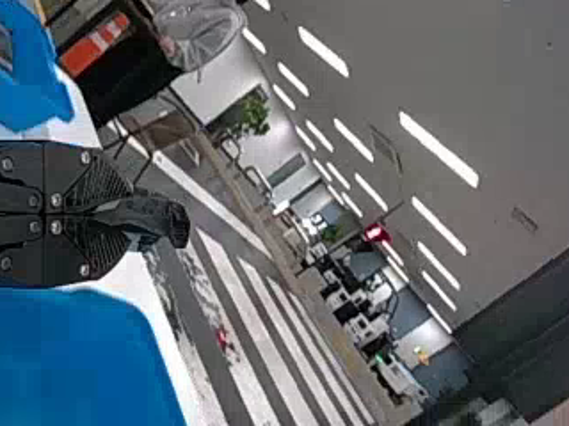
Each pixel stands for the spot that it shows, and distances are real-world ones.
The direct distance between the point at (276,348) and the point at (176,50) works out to 279 centimeters.
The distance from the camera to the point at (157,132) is 255 centimeters.
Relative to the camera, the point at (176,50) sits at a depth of 207 centimeters.
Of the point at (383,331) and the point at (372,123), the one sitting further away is the point at (383,331).
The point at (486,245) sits 519 centimeters from the camera.
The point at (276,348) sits 371 centimeters from the camera.
